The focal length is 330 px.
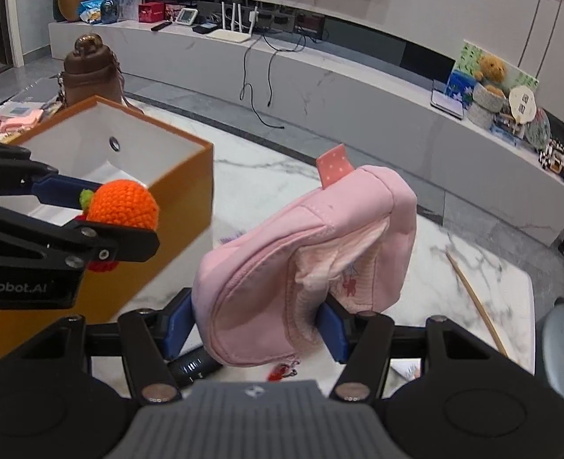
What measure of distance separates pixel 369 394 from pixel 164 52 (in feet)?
5.914

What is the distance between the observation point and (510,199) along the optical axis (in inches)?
45.41

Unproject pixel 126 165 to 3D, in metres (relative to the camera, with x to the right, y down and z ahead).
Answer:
(-0.220, -0.090, 0.424)

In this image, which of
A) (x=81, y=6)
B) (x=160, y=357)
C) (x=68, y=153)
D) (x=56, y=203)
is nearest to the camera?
(x=160, y=357)

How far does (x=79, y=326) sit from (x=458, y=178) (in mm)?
1418

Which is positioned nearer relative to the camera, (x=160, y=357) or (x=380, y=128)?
(x=160, y=357)

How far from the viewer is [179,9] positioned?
1.515 meters

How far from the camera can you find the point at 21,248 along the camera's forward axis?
0.082 meters

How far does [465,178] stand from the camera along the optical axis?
3.969 ft

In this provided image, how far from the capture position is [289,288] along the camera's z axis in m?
0.121

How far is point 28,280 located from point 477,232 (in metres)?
1.356

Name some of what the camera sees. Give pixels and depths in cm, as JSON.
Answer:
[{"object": "open orange box", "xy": [183, 204], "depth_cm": 32.3}, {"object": "pink pouch", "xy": [307, 257], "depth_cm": 11.6}]

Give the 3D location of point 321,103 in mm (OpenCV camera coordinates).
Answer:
(170, -528, 1311)

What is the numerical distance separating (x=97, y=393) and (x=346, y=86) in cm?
134.8

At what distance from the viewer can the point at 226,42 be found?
129.9cm

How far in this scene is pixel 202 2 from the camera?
4.761 ft

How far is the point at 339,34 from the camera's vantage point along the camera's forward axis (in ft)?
4.413

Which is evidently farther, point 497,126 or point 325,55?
point 325,55
